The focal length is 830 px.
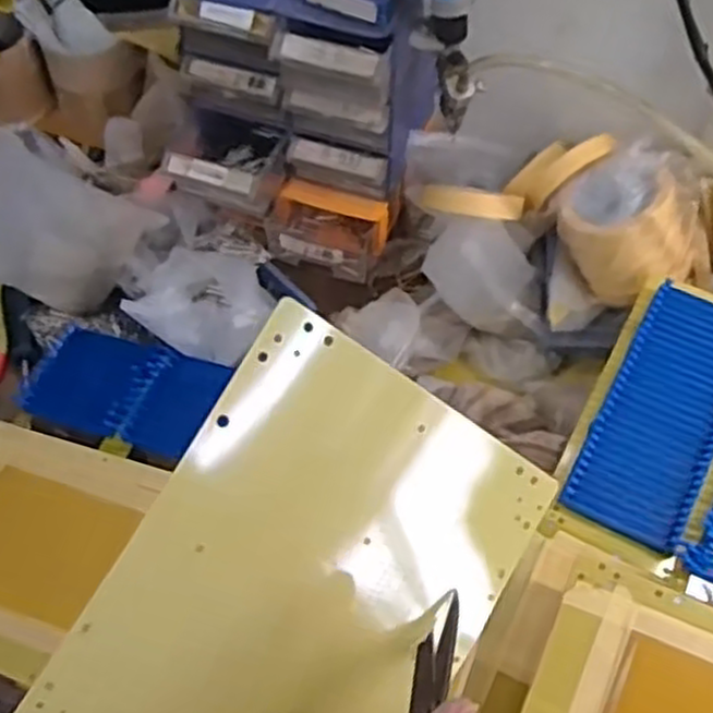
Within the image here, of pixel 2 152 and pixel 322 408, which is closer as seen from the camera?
pixel 322 408

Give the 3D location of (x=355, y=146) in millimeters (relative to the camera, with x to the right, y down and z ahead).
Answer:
(0, -204, 829)

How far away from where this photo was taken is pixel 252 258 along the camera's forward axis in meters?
0.887

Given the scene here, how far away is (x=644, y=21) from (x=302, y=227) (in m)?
0.394

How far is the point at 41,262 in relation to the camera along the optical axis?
0.852m

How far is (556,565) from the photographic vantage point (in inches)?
24.94

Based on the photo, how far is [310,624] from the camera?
1.357 ft

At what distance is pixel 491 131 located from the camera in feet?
2.907

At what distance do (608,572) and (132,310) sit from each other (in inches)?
18.73

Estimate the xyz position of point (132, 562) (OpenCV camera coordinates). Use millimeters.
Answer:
(-105, 97, 382)

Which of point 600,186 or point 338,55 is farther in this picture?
point 600,186

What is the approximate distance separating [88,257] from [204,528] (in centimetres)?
53.6

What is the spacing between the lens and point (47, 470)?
2.493 feet

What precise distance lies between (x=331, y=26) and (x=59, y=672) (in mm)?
580

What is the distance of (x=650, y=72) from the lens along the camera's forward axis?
827 millimetres

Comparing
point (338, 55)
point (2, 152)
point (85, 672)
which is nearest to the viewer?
point (85, 672)

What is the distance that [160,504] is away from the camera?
1.250 ft

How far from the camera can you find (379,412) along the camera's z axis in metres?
0.414

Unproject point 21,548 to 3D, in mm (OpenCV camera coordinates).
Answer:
(-300, 173, 734)

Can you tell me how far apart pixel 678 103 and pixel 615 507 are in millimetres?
419

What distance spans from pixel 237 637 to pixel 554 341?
570mm

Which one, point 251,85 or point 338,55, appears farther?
point 251,85

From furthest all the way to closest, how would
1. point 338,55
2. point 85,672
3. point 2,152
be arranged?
point 2,152, point 338,55, point 85,672
